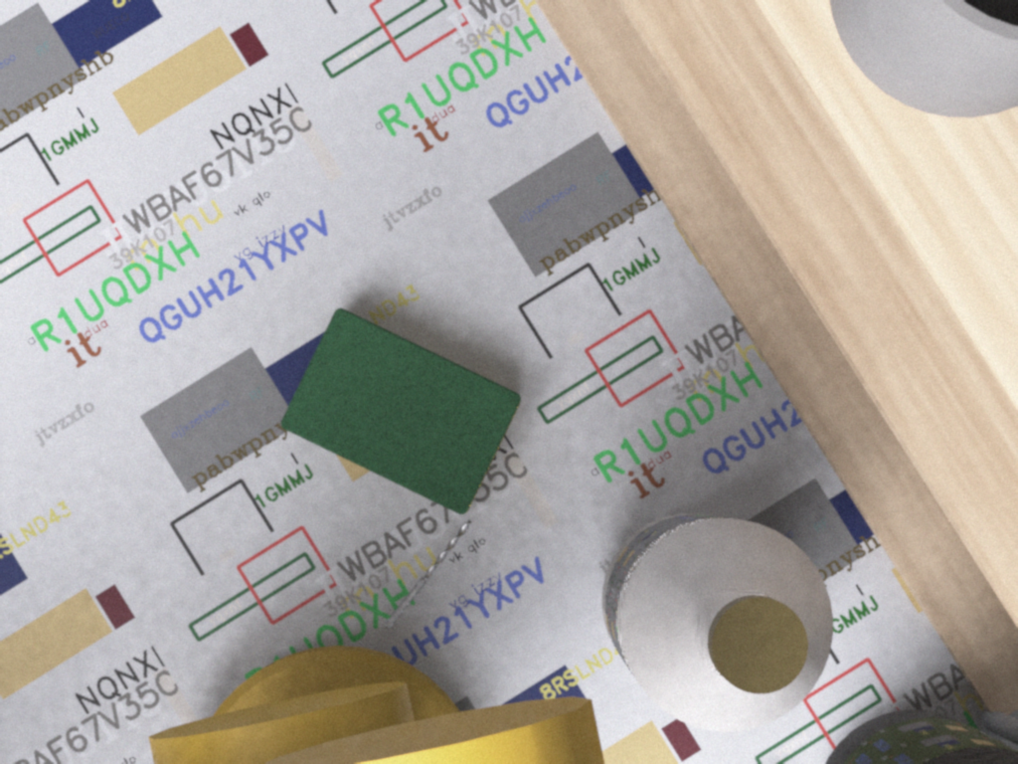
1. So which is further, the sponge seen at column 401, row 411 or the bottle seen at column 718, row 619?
sponge
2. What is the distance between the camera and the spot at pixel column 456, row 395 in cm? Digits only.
103.7
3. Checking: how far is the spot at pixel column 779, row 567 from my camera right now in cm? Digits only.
85.5
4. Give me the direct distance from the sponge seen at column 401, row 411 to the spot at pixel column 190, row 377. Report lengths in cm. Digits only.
10.0
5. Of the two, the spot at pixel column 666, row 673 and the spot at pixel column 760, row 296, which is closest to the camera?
spot at pixel column 666, row 673
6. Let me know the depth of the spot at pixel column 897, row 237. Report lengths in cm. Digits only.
84.9
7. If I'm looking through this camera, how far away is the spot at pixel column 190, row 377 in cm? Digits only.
107.1
